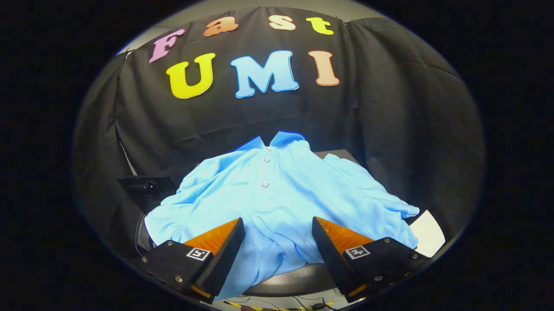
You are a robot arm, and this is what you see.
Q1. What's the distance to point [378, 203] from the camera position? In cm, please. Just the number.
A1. 13

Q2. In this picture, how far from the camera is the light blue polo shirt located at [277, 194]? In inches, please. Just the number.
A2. 7

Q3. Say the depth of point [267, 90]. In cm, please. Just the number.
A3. 69

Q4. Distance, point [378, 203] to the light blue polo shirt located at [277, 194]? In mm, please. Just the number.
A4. 133

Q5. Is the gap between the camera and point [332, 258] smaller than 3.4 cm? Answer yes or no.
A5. no

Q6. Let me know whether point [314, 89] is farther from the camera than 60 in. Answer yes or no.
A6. no

